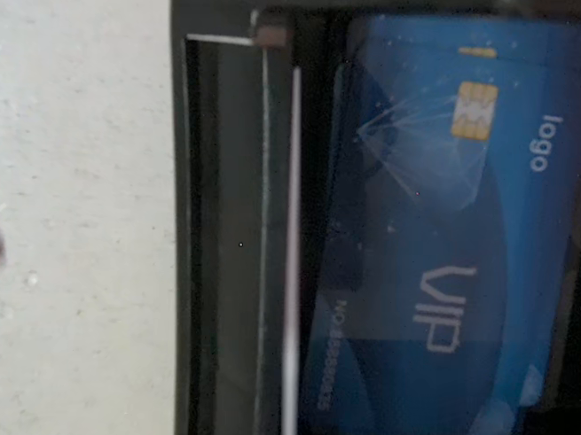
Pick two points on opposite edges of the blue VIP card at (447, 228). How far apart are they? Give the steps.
True size: about 5.5 cm
Edges: (328, 214), (566, 242)
Apparent size = sqrt((566 - 328)^2 + (242 - 214)^2) = 240 px
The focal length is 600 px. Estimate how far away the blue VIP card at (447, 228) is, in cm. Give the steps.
Distance from the camera = focal length * true size / apparent size = 600 * 5.5 / 240 = 13.8 cm
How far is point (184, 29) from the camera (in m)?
0.102
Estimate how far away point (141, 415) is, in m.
0.159
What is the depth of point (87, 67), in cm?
13.4
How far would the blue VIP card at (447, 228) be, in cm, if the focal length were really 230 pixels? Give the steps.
Distance from the camera = focal length * true size / apparent size = 230 * 5.5 / 240 = 5.3 cm
